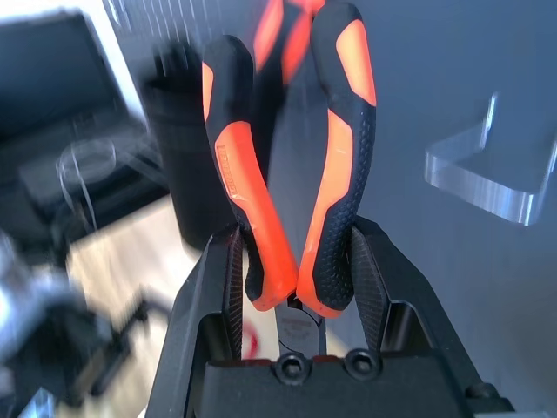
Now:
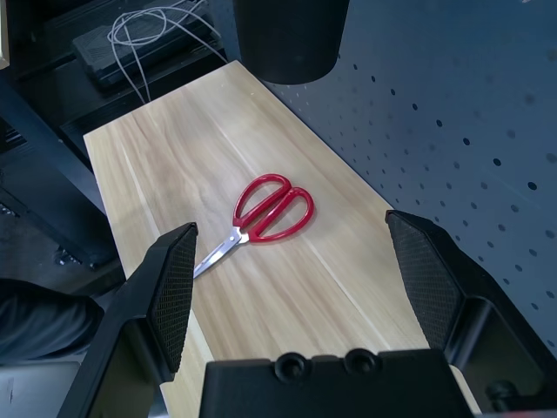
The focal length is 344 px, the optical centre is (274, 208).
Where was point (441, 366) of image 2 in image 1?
on the gripper
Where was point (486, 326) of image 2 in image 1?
on the gripper
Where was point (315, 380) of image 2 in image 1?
on the gripper
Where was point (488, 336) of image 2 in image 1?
on the gripper
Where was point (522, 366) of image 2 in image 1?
on the gripper
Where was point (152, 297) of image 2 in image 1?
on the gripper
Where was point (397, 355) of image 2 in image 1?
on the gripper
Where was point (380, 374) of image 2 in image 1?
on the gripper
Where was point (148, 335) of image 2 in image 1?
on the gripper
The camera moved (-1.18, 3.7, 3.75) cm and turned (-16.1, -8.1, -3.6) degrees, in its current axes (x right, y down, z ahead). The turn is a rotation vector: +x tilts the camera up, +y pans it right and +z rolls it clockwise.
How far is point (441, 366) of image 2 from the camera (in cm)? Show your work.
In image 1: it moves with the camera, so can't triangulate
Depth ≈ 6.2 cm
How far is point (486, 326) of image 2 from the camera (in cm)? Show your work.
In image 1: it moves with the camera, so can't triangulate
Depth ≈ 8.0 cm
